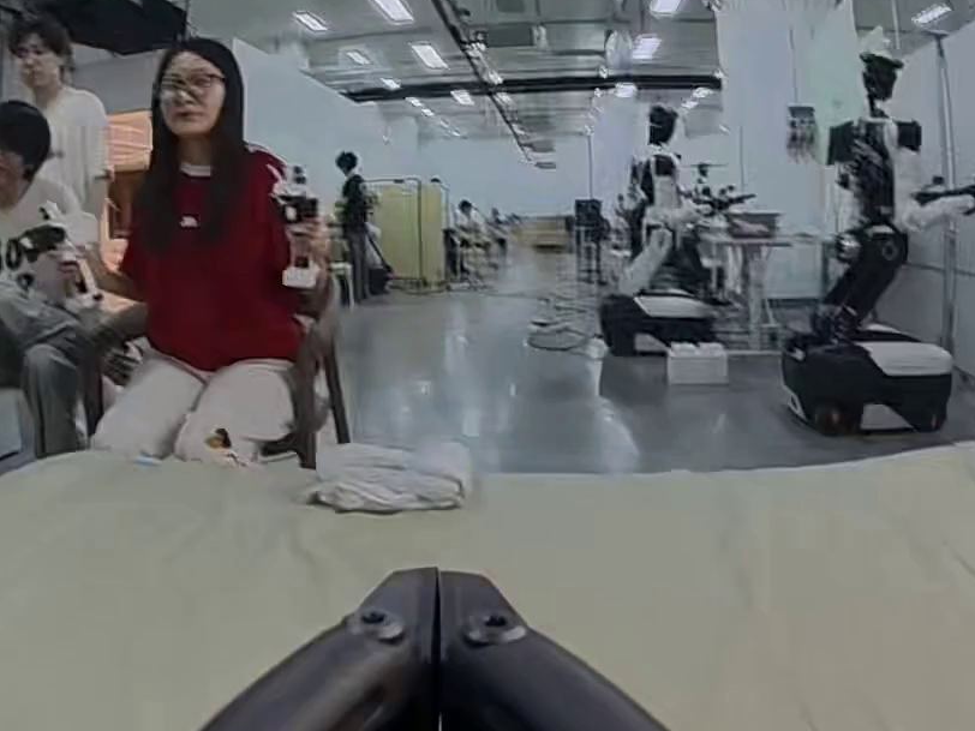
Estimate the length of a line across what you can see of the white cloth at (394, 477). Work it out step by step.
Real size ≈ 22.4 cm
Edge pixels: (316, 479), (473, 475)
Apparent size = √((473 - 316)² + (479 - 475)²) = 157 px
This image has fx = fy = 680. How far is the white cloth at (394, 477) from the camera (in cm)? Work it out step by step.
Distance from the camera = focal length · real size / apparent size = 680 · 22.4 / 157 = 97.0 cm
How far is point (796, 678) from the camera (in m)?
0.459
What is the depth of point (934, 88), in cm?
293.2
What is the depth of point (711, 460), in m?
2.293
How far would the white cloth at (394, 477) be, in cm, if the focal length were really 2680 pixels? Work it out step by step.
Distance from the camera = focal length · real size / apparent size = 2680 · 22.4 / 157 = 382.4 cm
